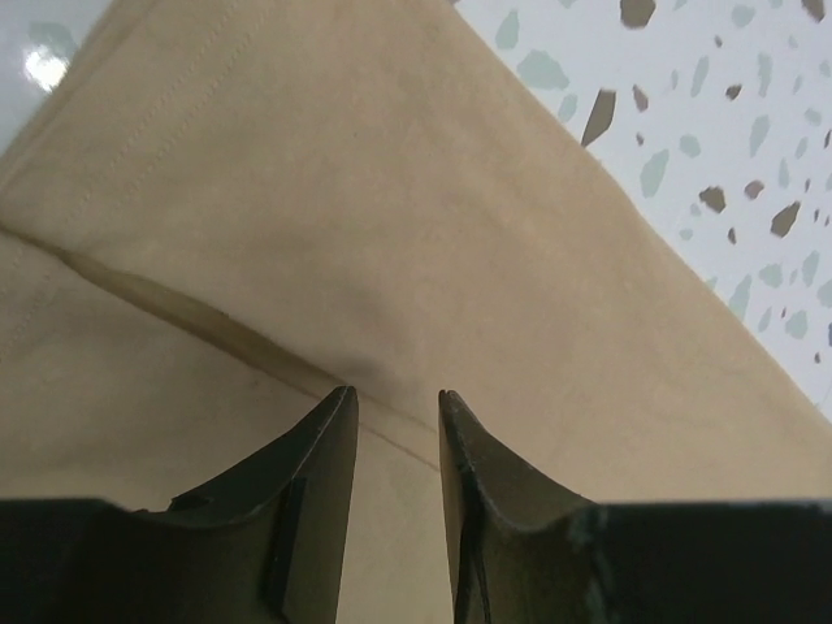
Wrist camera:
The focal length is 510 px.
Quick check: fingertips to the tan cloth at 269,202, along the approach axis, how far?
The tan cloth at 269,202: 4.5 cm.

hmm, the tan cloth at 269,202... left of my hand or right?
I'd say left.

